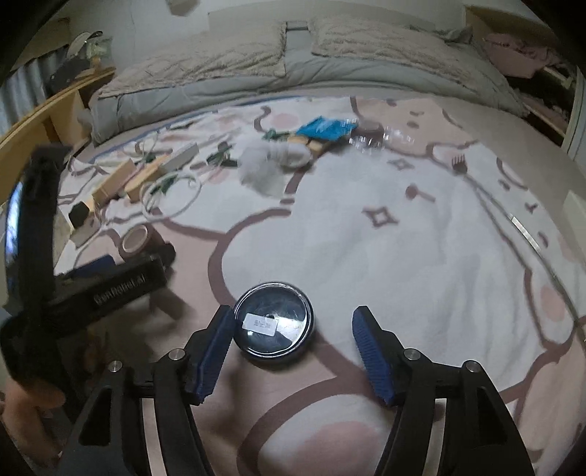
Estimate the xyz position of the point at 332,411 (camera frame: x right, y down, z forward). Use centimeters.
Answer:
(2.0, 8.5, 9.8)

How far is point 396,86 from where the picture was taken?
1.789 feet

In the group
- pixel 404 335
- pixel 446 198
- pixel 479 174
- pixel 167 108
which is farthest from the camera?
pixel 167 108

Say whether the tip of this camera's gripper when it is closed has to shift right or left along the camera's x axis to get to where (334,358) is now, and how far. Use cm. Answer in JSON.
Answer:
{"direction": "right", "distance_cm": 2.1}

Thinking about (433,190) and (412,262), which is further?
(433,190)

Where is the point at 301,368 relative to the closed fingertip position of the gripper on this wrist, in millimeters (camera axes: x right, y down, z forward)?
(3, 29, -13)

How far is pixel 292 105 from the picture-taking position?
1.093 feet

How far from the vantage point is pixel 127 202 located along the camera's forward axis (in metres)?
0.252

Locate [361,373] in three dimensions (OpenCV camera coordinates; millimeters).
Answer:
(37, 68, 110)

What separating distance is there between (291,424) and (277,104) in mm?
435

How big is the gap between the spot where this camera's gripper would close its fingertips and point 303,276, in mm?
33

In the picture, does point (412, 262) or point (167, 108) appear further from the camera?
point (167, 108)

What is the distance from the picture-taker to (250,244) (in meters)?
0.179

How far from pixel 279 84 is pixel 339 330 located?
708 millimetres

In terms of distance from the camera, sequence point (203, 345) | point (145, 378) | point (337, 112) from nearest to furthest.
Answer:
point (145, 378) → point (203, 345) → point (337, 112)

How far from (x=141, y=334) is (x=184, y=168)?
23.1 centimetres

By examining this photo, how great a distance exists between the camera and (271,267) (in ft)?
0.534

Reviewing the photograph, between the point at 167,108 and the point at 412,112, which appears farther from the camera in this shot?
the point at 167,108

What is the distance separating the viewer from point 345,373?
11.2 centimetres

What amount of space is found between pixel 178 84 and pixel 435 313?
2.739 feet

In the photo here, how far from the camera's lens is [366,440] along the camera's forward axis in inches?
3.31

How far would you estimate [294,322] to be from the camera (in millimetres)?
118

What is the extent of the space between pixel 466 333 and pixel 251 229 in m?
0.187

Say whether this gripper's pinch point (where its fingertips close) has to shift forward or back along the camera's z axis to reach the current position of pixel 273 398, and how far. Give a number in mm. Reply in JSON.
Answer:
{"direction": "back", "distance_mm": 23}

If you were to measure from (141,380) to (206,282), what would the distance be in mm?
102

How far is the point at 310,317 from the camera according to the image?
4.69 inches

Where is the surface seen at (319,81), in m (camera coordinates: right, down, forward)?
(0.079, -0.541, 0.567)
